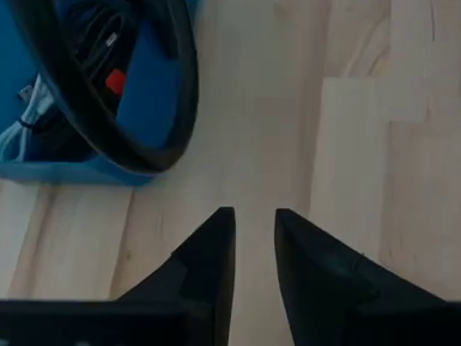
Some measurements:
The spot at pixel (393,255) and the spot at pixel (206,117): how much farther off is the second one, in cm?
6.3 cm behind.
Work out how far the spot at pixel (440,36) is from the camera's viewpoint. Answer in cm.
Somewhere near 28.5 cm.
is the spot at pixel (57,117) further away than 40 cm from cam
True or false?
False
Could you estimate how far the spot at pixel (398,5) is from the camera, in cm?
That's 30.1 cm.
The spot at pixel (247,212) — depth, in cm?
I'd estimate 28.1 cm.
Where along the depth axis is the spot at pixel (455,96), counting from the camera, in cm?
Roughly 27.0 cm.
how far the spot at pixel (455,96) from the spot at pixel (206,117)
Answer in cm.
Straight line: 18.2 cm.
